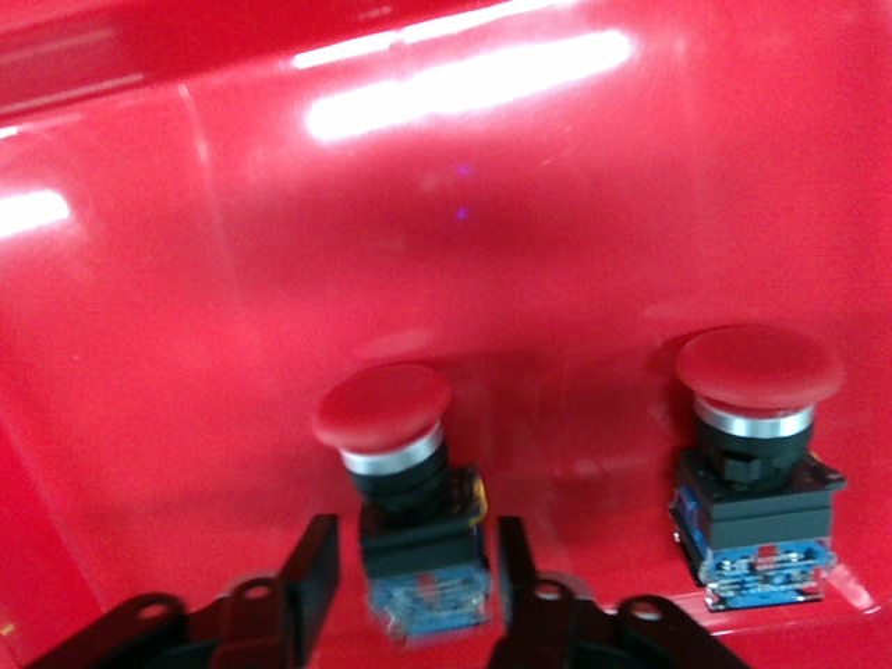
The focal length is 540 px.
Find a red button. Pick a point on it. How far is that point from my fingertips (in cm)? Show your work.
Where the fingertips would meet: pixel (416, 544), depth ≈ 16.4 cm
Red button: pixel (385, 407), depth ≈ 14.3 cm
Ahead = object depth - fingertip depth = 14.3 - 16.4 = -2.1 cm
Right of the fingertips ≈ -0.7 cm
Down from the fingertips ≈ -4.4 cm
Total distance = sqrt(ahead^2 + right^2 + down^2) = sqrt((-2.1)^2 + (-0.7)^2 + (-4.4)^2) = 4.9 cm
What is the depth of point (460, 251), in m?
0.15
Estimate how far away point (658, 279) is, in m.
0.15
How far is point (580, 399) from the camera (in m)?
0.16
